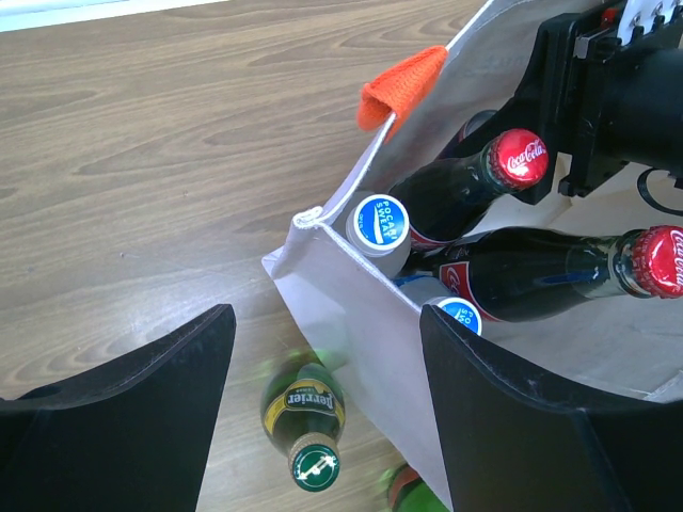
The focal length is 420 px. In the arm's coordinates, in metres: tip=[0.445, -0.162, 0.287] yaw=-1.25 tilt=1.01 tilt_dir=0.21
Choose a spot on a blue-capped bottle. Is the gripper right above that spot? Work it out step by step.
Blue-capped bottle: pixel (374, 223)
Where the gripper would land: (292, 314)
Error right in the image: about 0.031 m
Error up in the image: about 0.046 m
Image right, in the arm's axes = (cos(yaw), sin(yaw)) = (cos(-1.25), sin(-1.25)) = (0.315, -0.949)
Image up, in the arm's axes = (-sin(yaw), cos(yaw)) = (0.949, 0.315)
Move = error right * image right + error up * image up = 0.031 * (0.315, -0.949) + 0.046 * (0.949, 0.315) = (0.053, -0.015) m
Goal = tip + move = (0.445, -0.162) + (0.053, -0.015) = (0.498, -0.177) m
Distance to move = sqrt(0.053^2 + (-0.015)^2) = 0.055 m
Lined up (within 0.02 m)? 0.055 >= 0.02, so no
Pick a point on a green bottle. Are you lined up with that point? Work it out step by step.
Green bottle: pixel (302, 402)
Where the gripper would land: (292, 314)
Error right in the image: about 0.002 m
Error up in the image: about -0.059 m
Image right, in the arm's axes = (cos(yaw), sin(yaw)) = (cos(-1.25), sin(-1.25)) = (0.315, -0.949)
Image up, in the arm's axes = (-sin(yaw), cos(yaw)) = (0.949, 0.315)
Move = error right * image right + error up * image up = 0.002 * (0.315, -0.949) + (-0.059) * (0.949, 0.315) = (-0.055, -0.020) m
Goal = tip + move = (0.445, -0.162) + (-0.055, -0.020) = (0.390, -0.182) m
Distance to move = sqrt((-0.055)^2 + (-0.020)^2) = 0.059 m
Lined up (within 0.02 m)? 0.059 >= 0.02, so no
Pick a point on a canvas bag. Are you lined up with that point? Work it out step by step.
Canvas bag: pixel (617, 344)
Where the gripper would land: (292, 314)
Error right in the image: about 0.203 m
Error up in the image: about -0.020 m
Image right, in the arm's axes = (cos(yaw), sin(yaw)) = (cos(-1.25), sin(-1.25)) = (0.315, -0.949)
Image up, in the arm's axes = (-sin(yaw), cos(yaw)) = (0.949, 0.315)
Move = error right * image right + error up * image up = 0.203 * (0.315, -0.949) + (-0.020) * (0.949, 0.315) = (0.045, -0.199) m
Goal = tip + move = (0.445, -0.162) + (0.045, -0.199) = (0.490, -0.361) m
Distance to move = sqrt(0.045^2 + (-0.199)^2) = 0.204 m
Lined up (within 0.02 m)? 0.204 >= 0.02, so no
